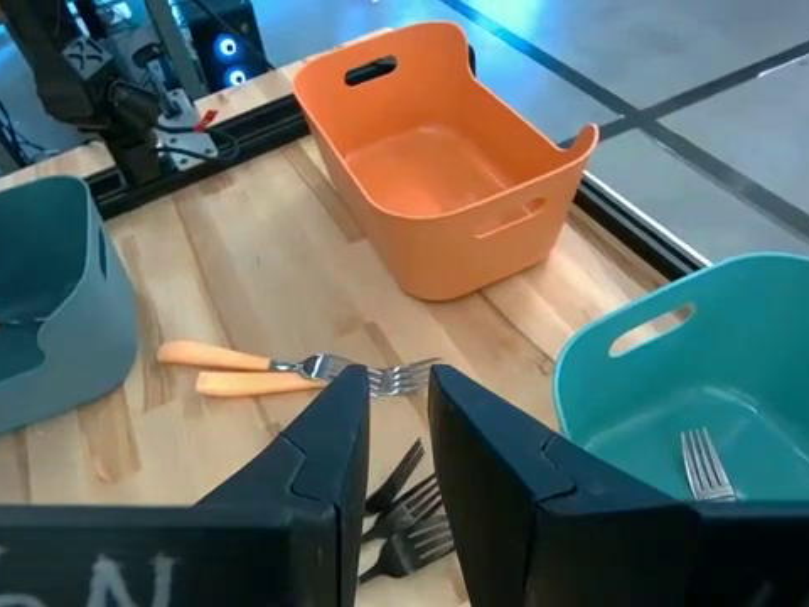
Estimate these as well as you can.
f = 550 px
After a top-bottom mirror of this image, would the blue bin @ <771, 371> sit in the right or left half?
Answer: right
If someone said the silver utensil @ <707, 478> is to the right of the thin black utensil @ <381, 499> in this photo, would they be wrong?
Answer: no
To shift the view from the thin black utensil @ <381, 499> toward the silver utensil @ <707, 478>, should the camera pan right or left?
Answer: right
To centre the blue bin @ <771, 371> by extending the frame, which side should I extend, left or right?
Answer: right
